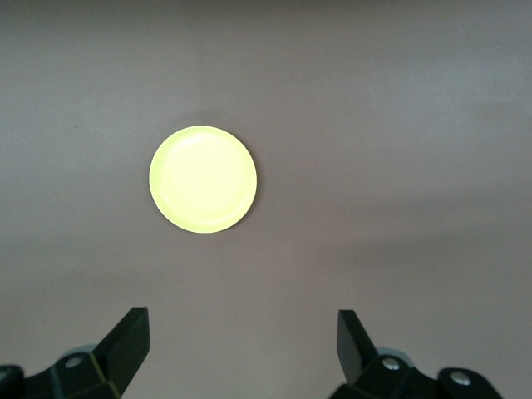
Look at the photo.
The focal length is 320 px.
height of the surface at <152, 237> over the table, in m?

Approx. 0.000 metres.

